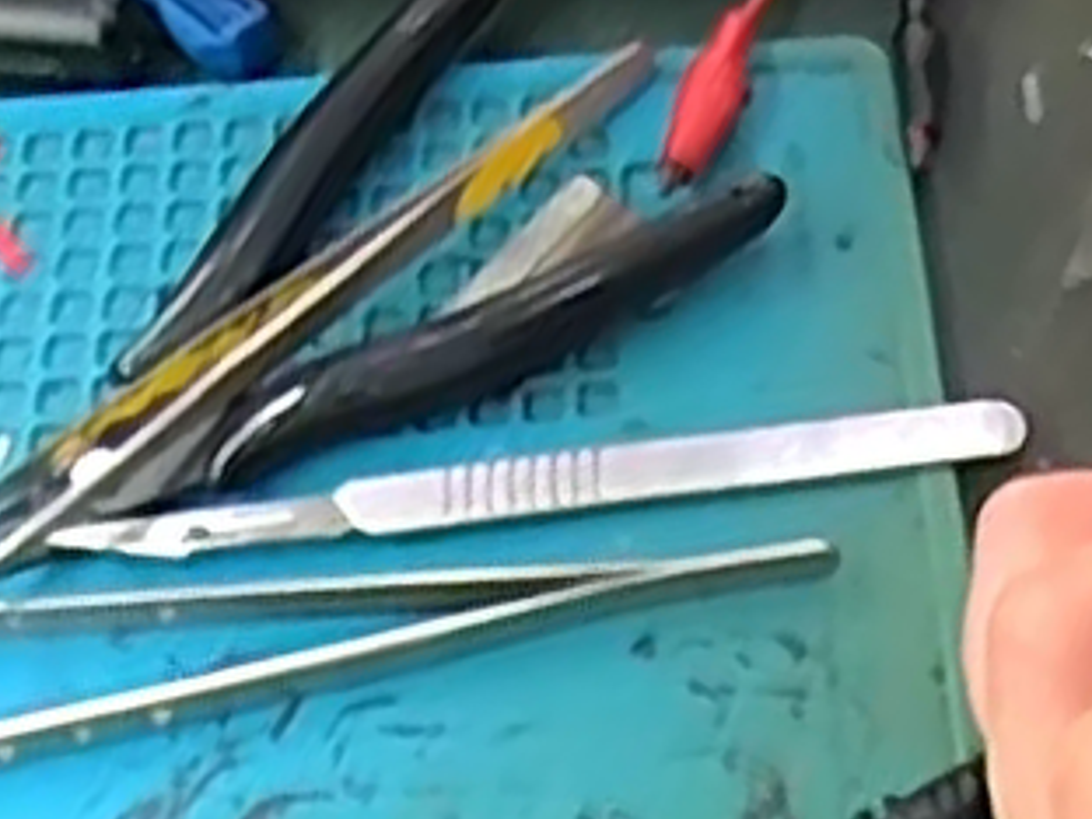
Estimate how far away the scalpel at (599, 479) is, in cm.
29.2
